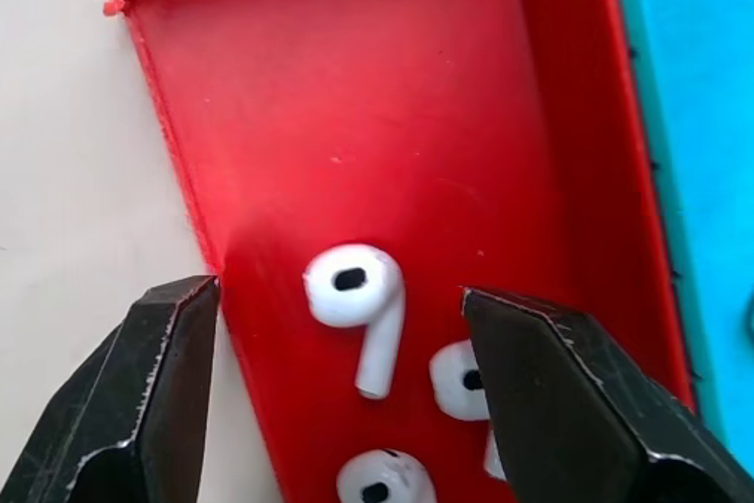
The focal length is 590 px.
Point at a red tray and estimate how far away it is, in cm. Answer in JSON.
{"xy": [394, 78], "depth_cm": 10.4}
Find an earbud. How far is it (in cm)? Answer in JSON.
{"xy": [353, 282], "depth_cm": 10.2}
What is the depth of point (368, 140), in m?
0.106
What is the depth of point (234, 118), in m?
0.106
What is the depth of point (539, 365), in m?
0.077
